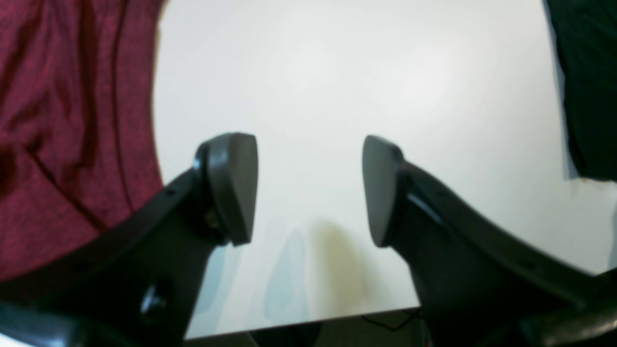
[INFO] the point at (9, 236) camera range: 5.1 in
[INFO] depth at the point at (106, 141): 5.7 in
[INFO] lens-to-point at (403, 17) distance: 8.1 in
